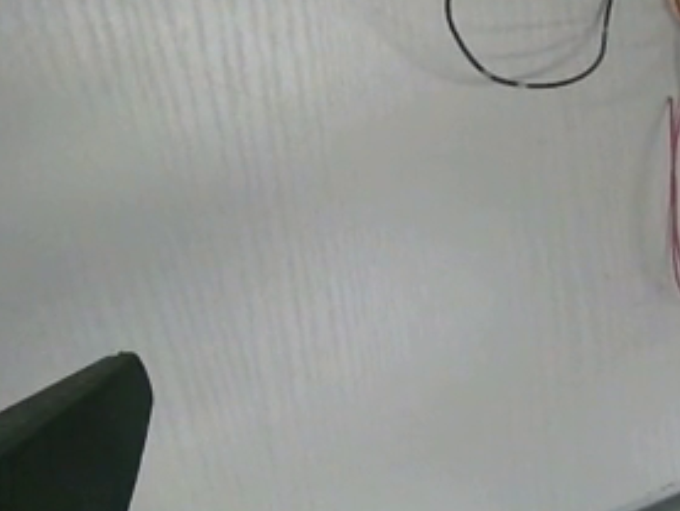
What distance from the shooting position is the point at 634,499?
0.36 meters

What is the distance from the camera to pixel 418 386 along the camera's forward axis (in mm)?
311

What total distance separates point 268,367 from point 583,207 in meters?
0.12

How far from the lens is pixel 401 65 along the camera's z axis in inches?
11.20

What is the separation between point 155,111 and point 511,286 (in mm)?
129

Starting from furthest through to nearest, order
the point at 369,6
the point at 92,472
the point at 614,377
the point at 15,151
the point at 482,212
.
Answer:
the point at 614,377, the point at 482,212, the point at 369,6, the point at 15,151, the point at 92,472

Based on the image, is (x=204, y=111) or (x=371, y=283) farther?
(x=371, y=283)

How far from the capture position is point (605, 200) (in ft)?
1.05

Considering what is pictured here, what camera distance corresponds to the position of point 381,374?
30.5 cm

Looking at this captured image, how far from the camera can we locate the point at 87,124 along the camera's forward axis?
0.844ft

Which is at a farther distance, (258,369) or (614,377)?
(614,377)

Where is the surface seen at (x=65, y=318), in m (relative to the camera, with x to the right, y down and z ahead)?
(-0.076, 0.017, 0.266)

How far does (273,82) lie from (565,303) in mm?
128

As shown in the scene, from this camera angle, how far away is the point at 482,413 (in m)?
0.32

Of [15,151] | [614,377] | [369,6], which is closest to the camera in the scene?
[15,151]

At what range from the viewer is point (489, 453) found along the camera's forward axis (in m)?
0.33

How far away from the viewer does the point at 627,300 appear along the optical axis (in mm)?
334

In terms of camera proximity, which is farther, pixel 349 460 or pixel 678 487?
pixel 678 487

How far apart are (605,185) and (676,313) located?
6.2 centimetres

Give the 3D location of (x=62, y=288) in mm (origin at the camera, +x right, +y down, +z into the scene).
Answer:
(-76, 9, 264)

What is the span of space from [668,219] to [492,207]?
7.4 centimetres

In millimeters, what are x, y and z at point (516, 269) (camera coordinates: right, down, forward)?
(57, 5, 315)

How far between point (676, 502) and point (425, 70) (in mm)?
204
